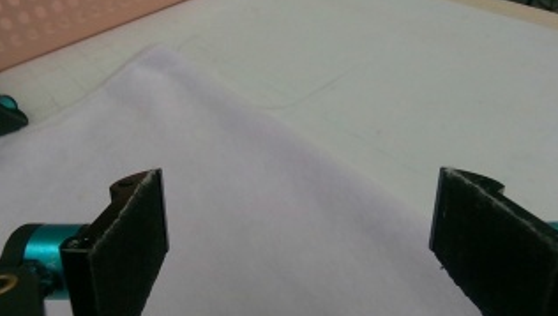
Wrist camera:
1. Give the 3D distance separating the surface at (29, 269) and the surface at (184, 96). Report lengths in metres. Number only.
0.239
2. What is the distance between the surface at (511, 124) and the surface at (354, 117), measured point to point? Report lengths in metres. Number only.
0.095
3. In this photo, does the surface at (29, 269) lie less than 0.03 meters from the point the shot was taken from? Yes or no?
No
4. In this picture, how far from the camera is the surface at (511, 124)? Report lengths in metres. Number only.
0.246
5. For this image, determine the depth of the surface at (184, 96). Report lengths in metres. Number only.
0.292
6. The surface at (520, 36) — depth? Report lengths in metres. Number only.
0.318
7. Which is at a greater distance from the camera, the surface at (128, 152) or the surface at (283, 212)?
surface at (128, 152)
